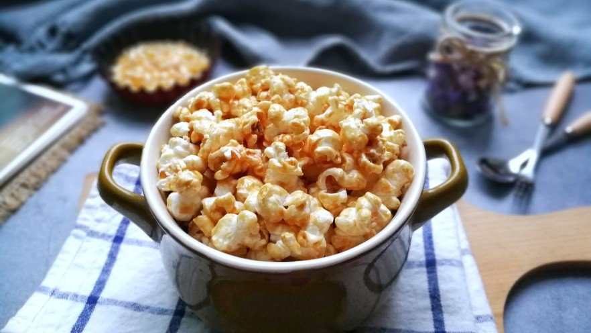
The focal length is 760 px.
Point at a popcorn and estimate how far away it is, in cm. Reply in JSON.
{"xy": [282, 168], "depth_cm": 41.0}
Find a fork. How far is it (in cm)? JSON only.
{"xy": [541, 136], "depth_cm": 59.5}
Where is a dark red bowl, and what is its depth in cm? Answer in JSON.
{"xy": [156, 34], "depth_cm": 68.3}
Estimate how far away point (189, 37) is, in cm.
68.4
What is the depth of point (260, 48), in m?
0.671
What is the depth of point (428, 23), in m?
0.672
